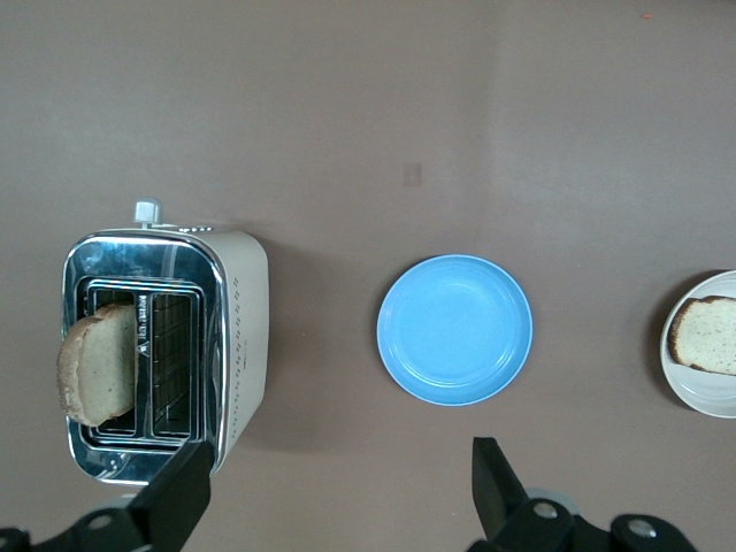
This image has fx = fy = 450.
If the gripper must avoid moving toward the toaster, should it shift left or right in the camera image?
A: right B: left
A
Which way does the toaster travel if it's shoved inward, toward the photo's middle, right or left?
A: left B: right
B
